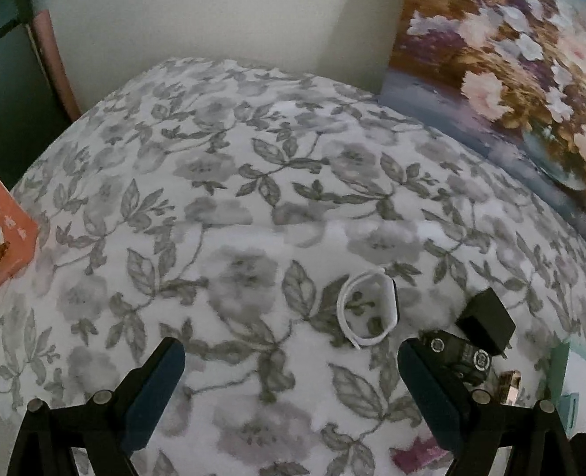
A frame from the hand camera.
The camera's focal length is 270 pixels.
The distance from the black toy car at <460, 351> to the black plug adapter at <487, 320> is 0.040m.
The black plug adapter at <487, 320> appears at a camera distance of 0.178m.
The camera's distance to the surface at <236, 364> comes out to 0.183m.
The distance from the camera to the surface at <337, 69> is 0.426m.
